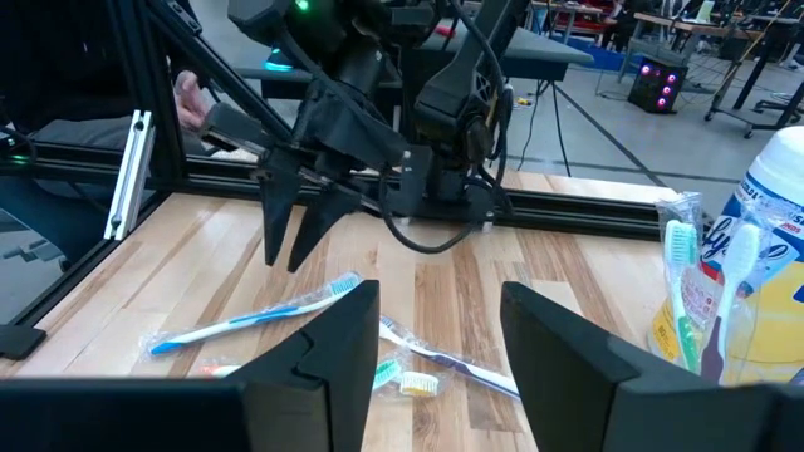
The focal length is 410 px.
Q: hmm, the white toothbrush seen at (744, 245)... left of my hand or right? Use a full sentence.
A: Relative to the end effector, the white toothbrush seen at (744, 245) falls on the right.
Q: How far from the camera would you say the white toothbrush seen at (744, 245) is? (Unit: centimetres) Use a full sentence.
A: Seen from the camera, the white toothbrush seen at (744, 245) lies at a depth of 21.9 cm.
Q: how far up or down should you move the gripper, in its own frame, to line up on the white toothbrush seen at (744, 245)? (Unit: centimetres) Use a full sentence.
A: The gripper's vertical error to the white toothbrush seen at (744, 245), expressed in its own frame, is 3.0 cm down.
